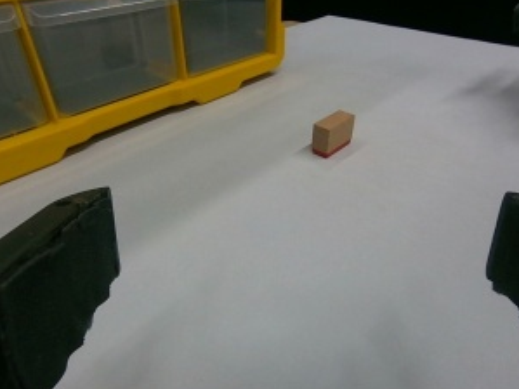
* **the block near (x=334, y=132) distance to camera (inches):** 11
